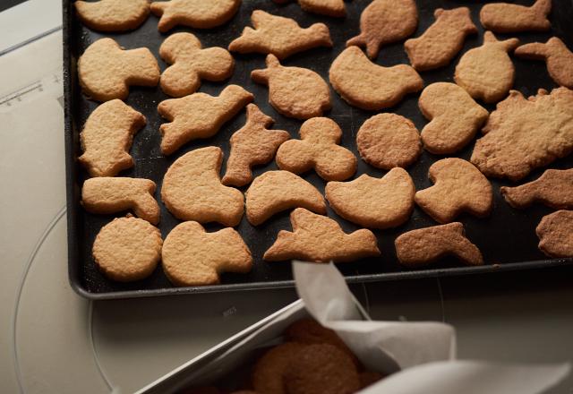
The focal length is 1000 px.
The animal-shaped cookie at 320,241 is how far from the camera? Round it.
0.56 m
How much distance lies between the animal-shaped cookie at 320,241 and the spot at 12,97, point to point? Round it.
0.22 m
More than 0.5 m between the camera and the spot at 125,104? Answer yes or no.
yes
Given 0.23 m, is the spot at 126,252 nearer the camera than that? Answer yes or no.
no
The spot at 372,209 is how far from the spot at 125,104? Round it.
0.17 m
